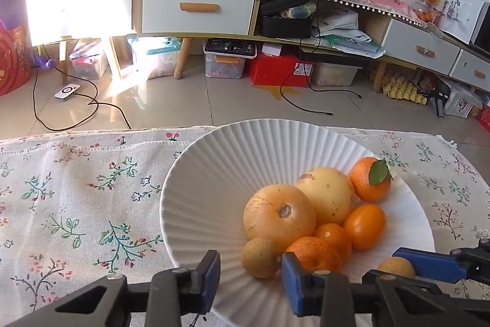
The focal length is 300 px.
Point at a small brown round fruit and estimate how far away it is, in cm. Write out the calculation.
Location: (260, 256)
Opposite edges: (260, 238), (260, 278)
Size in the image = 278 - 238 = 40 px
Real size ≈ 2.5 cm
Depth = focal length · real size / size in the image = 300 · 2.5 / 40 = 18.8 cm
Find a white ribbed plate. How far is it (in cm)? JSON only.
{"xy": [212, 180], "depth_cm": 22.7}
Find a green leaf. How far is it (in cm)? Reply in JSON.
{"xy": [378, 173], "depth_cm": 22.1}
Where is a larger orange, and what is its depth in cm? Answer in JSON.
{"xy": [365, 224], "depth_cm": 20.6}
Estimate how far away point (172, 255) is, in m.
0.161
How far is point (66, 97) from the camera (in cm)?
84.2
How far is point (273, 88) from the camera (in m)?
1.077
